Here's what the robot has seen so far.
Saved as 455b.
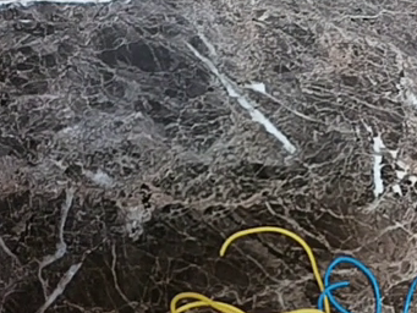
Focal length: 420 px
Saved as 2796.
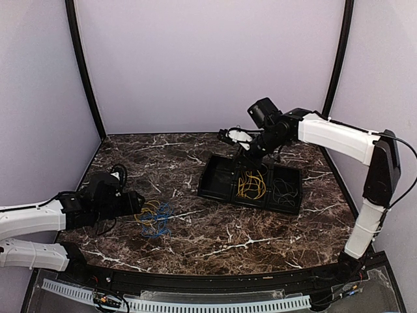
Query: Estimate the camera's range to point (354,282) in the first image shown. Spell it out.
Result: Twenty centimetres
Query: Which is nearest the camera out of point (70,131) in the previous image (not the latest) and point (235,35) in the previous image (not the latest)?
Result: Point (70,131) in the previous image (not the latest)
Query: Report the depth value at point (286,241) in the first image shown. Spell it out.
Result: Twenty centimetres
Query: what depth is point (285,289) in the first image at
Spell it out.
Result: Nineteen centimetres
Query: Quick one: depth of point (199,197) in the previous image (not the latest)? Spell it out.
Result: Twenty centimetres
